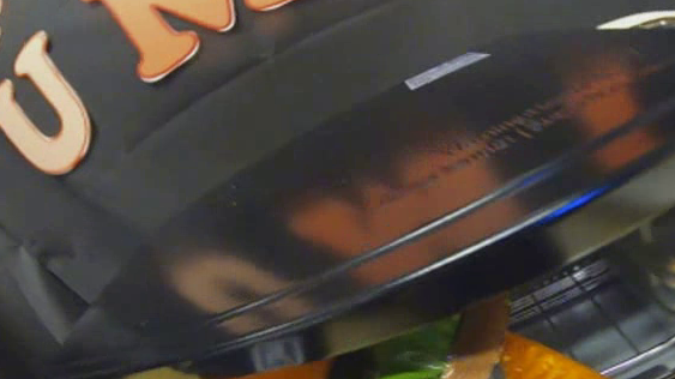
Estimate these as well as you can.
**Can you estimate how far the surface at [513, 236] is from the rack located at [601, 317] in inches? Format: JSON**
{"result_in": 6.5}

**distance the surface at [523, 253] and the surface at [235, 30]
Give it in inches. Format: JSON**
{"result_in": 20.6}

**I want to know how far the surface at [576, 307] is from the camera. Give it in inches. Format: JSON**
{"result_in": 7.1}

